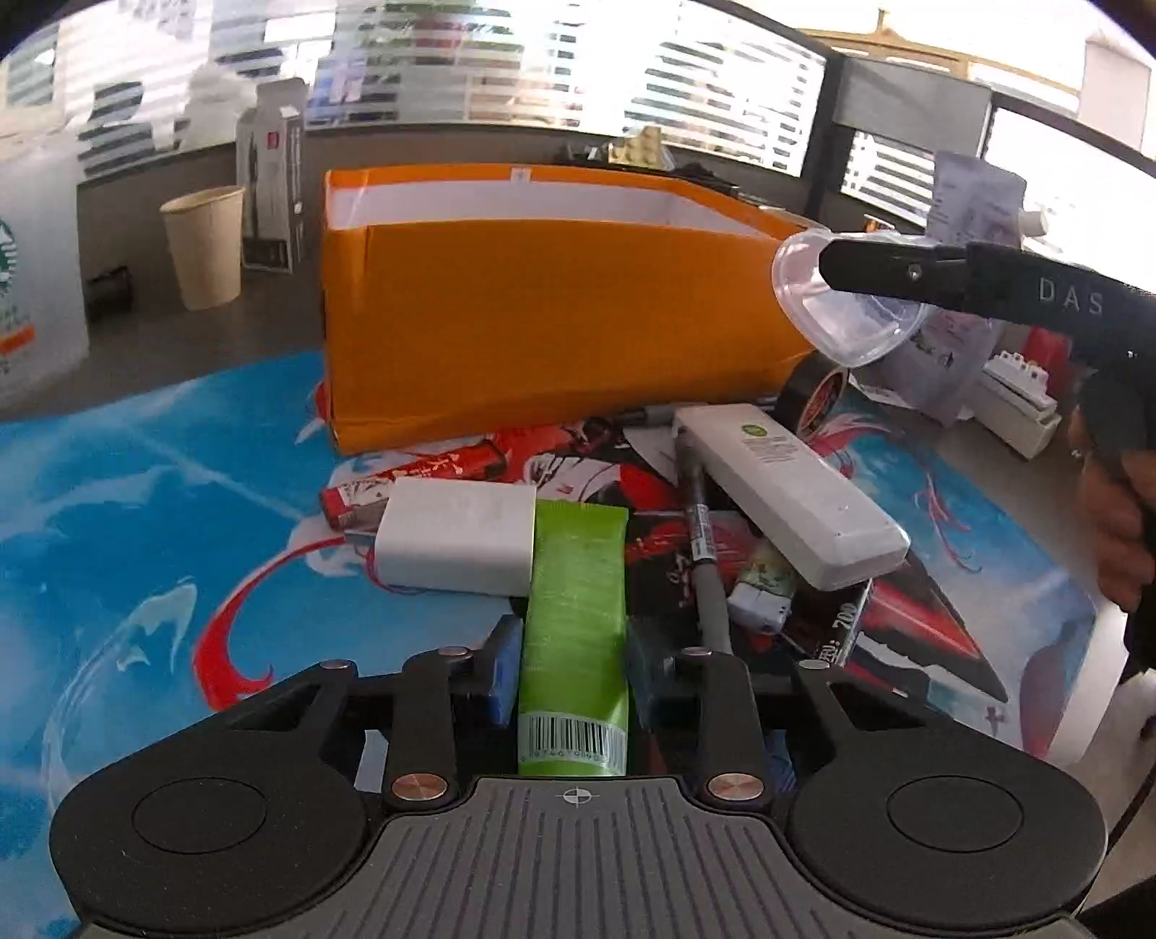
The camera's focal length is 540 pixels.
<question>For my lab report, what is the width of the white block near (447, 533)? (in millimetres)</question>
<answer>53 millimetres</answer>
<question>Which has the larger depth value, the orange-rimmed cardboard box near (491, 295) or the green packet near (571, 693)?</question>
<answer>The orange-rimmed cardboard box</answer>
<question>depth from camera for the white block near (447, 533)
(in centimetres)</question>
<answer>17.4 centimetres</answer>
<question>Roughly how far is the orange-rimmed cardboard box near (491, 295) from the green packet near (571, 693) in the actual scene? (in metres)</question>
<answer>0.156 metres</answer>
